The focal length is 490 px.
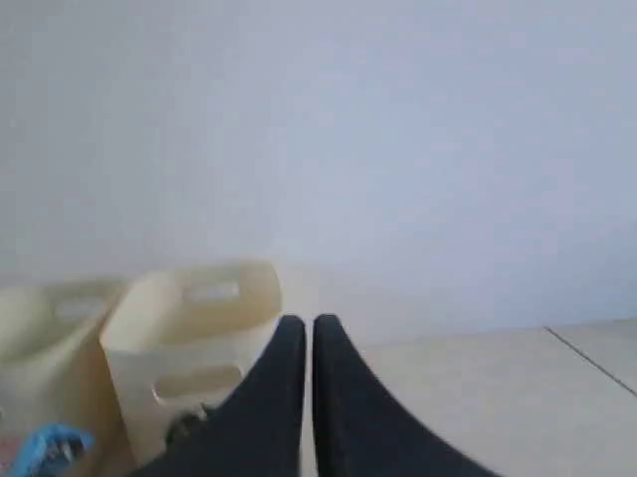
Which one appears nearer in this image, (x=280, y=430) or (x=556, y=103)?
(x=280, y=430)

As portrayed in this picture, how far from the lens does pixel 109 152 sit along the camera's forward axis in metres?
0.613

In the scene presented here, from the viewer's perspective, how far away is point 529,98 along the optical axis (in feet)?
2.062

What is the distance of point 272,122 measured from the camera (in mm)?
615

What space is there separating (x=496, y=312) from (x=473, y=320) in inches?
1.35

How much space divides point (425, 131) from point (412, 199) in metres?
0.090

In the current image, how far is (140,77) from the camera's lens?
0.588 metres

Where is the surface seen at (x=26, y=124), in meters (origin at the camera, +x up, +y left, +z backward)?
(0.112, 0.350, -0.597)

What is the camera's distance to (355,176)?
64.4 cm

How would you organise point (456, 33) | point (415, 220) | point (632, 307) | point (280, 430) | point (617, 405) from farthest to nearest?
1. point (632, 307)
2. point (415, 220)
3. point (456, 33)
4. point (617, 405)
5. point (280, 430)

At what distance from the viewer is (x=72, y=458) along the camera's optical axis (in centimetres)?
39.5

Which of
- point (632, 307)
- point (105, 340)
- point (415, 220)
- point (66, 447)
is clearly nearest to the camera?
point (66, 447)

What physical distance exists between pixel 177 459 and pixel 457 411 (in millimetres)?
541

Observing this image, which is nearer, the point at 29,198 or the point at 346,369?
the point at 346,369

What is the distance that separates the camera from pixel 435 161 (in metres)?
0.645

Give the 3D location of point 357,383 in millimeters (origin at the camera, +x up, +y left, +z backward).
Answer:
(-29, -7, -85)

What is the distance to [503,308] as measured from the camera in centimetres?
70.8

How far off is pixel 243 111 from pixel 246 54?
0.068 metres

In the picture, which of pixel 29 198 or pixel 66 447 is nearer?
pixel 66 447

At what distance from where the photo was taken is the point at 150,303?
0.625 meters

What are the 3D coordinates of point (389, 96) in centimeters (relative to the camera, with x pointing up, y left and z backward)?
(15.1, -9.1, -61.5)

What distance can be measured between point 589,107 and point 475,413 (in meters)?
0.410

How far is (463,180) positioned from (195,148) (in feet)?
1.154
